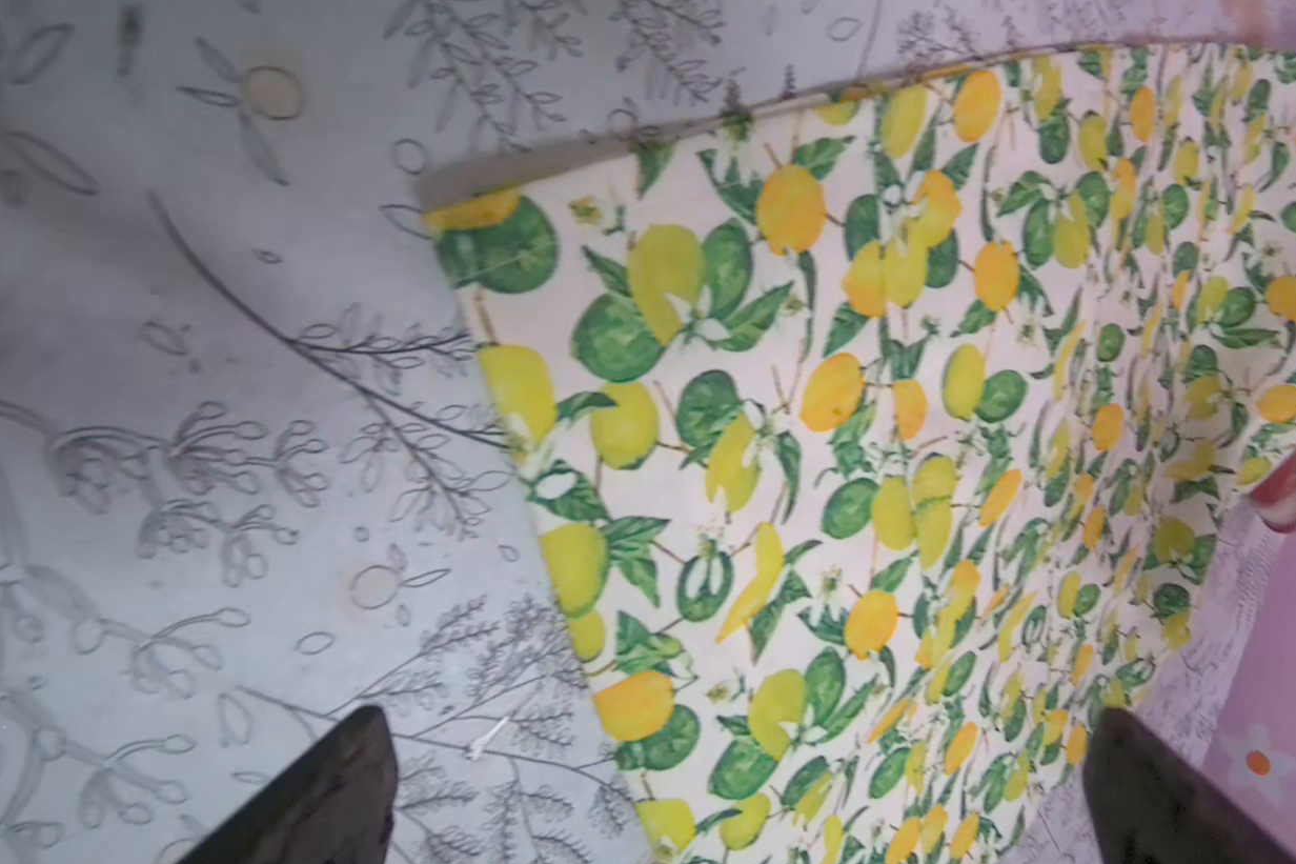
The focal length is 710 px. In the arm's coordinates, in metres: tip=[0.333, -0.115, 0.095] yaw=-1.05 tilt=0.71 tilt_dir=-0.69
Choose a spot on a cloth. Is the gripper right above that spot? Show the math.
Cloth: at (895, 422)
Where the gripper would land: (498, 511)
Offset right in the picture ≈ 0.127 m
Offset up in the picture ≈ -0.006 m, ignoring height (the point only appears above the landing spot because of the viewpoint)
Picture right, in the arm's axes = (cos(yaw), sin(yaw)) = (cos(-1.05), sin(-1.05)) = (0.498, -0.867)
Picture up, in the arm's axes = (-sin(yaw), cos(yaw)) = (0.867, 0.498)
Move = offset right · picture right + offset up · picture up = 0.127 · (0.498, -0.867) + (-0.006) · (0.867, 0.498) = (0.058, -0.113) m
Goal = tip + move = (0.333, -0.115) + (0.058, -0.113) = (0.391, -0.228) m
Length of the move = √(0.058² + (-0.113)²) = 0.127 m
Lined up (within 0.02 m)? 0.127 ≥ 0.02, so no
